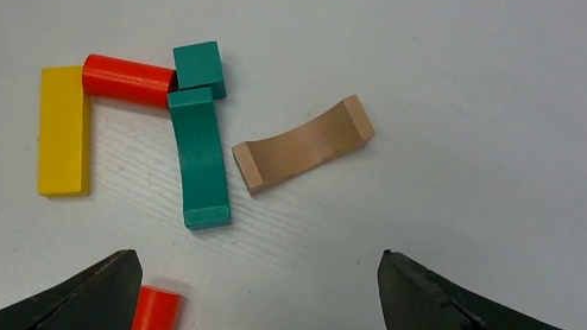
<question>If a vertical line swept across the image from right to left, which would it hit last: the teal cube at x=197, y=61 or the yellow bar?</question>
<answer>the yellow bar</answer>
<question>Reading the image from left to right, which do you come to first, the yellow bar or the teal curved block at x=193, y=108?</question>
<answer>the yellow bar</answer>
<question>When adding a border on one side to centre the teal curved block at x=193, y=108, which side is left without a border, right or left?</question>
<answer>right</answer>
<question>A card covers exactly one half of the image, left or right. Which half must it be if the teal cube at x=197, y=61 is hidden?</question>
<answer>left</answer>
